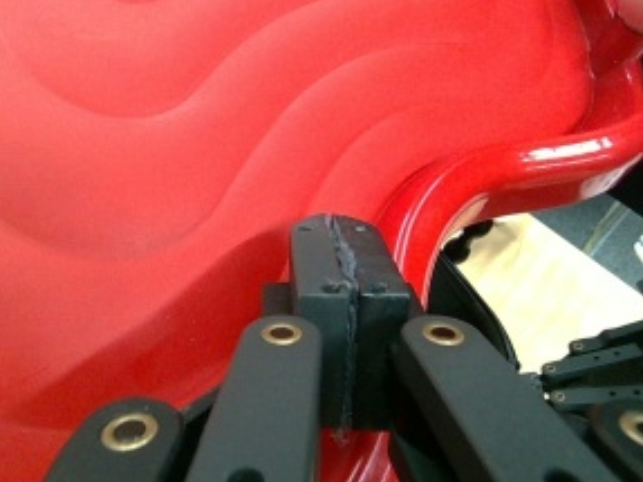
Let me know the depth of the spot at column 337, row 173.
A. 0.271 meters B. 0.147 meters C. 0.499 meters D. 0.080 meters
B
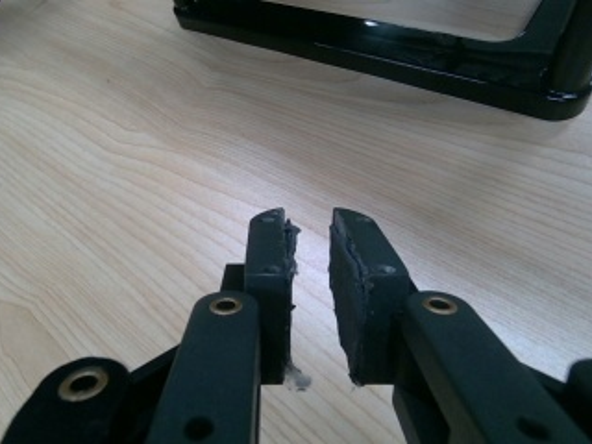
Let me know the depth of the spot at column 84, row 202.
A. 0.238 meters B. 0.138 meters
A
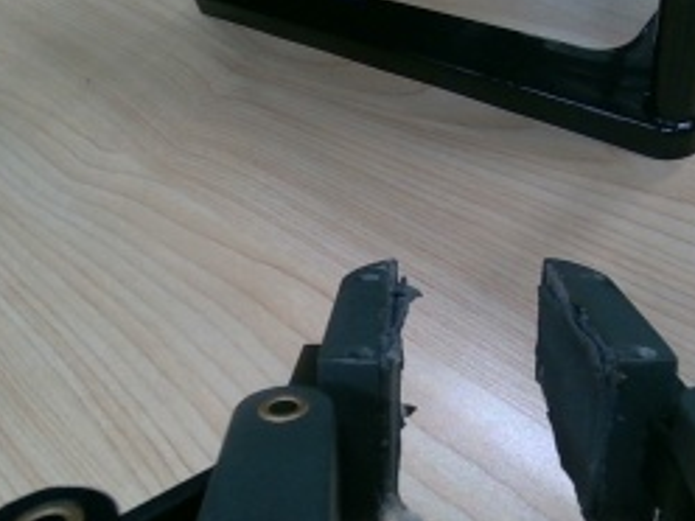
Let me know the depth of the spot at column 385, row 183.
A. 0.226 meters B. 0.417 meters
A
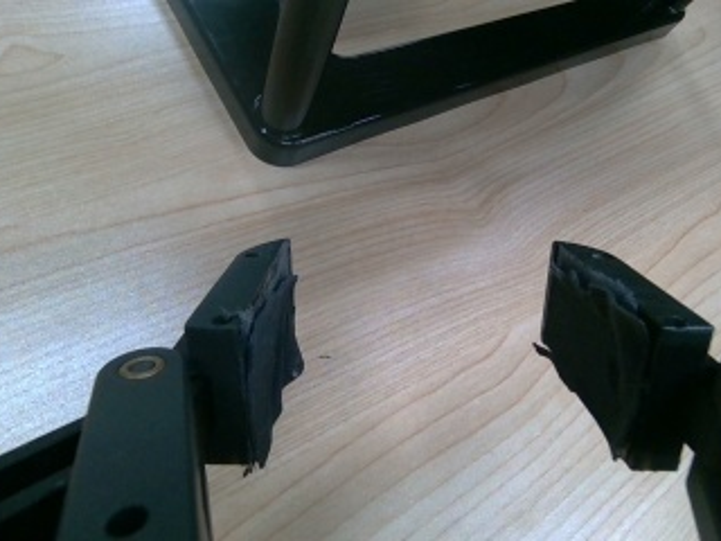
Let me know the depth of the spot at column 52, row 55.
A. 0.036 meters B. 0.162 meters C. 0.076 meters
B
